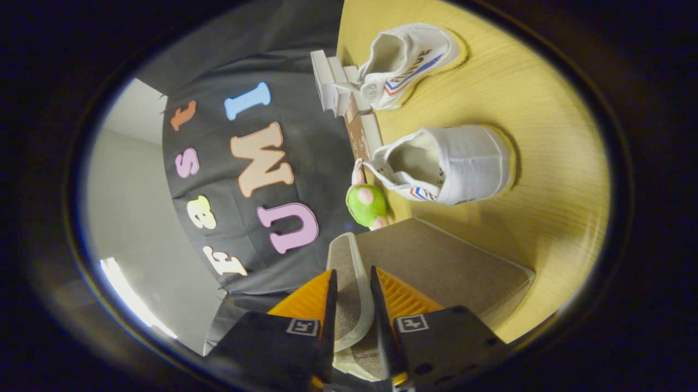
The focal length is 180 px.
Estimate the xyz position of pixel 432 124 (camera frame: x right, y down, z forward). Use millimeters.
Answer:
(109, -122, 205)

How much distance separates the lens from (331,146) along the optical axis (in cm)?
85.0

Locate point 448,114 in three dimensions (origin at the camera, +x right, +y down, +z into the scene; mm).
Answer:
(112, -120, 163)

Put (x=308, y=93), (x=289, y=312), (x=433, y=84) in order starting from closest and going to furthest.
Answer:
(x=289, y=312) < (x=433, y=84) < (x=308, y=93)

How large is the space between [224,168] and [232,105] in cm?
43.6

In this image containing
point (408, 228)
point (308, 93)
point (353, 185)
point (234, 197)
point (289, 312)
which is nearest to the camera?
point (289, 312)

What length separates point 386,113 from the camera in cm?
32.7

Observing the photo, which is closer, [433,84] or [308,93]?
[433,84]

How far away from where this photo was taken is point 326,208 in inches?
36.64

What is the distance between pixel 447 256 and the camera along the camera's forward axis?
0.173 metres

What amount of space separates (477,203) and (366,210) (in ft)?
1.130

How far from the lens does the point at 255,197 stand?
2.880ft

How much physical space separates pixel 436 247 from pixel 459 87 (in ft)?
0.708

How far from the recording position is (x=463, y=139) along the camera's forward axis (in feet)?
0.343

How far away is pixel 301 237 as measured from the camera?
3.143ft

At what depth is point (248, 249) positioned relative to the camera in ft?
3.119

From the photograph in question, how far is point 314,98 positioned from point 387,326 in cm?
99.5

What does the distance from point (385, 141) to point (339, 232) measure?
693mm

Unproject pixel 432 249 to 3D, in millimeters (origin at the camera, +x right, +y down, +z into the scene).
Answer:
(97, 66, 198)

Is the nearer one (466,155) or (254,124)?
(466,155)

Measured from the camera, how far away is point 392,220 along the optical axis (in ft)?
1.789

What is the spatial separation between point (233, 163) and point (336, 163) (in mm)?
586

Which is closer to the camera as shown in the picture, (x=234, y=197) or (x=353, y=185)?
(x=353, y=185)
